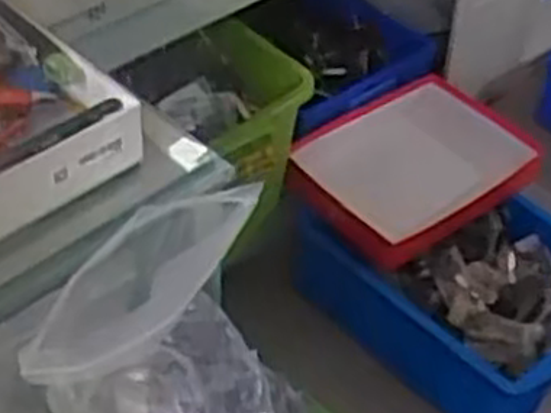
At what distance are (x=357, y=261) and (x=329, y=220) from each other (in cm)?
7.3

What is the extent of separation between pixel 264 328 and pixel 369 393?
16.1 cm

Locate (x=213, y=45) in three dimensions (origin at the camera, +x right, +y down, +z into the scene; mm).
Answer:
(-86, -221, 1405)

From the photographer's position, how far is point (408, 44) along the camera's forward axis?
5.620ft

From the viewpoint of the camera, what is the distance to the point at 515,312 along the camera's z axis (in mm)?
1481

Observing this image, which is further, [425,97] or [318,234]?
[425,97]

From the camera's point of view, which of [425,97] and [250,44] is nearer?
[250,44]

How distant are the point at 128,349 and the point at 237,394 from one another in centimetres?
8.6

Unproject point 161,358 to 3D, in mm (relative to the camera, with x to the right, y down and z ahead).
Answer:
(-48, 64, 434)

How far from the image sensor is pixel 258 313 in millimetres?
1336

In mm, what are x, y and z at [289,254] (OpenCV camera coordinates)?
(18, 64, 1375)

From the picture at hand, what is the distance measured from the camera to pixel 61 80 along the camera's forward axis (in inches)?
18.40

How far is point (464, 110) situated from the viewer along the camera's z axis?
1660mm

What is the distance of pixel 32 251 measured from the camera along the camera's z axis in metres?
0.432

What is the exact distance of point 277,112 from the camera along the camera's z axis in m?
1.287

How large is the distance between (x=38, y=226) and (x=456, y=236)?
3.648 feet

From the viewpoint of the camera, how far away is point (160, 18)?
3.909 ft

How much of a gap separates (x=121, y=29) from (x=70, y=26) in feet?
0.348

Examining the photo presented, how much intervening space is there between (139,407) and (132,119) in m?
0.126

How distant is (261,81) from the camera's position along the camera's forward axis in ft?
4.894
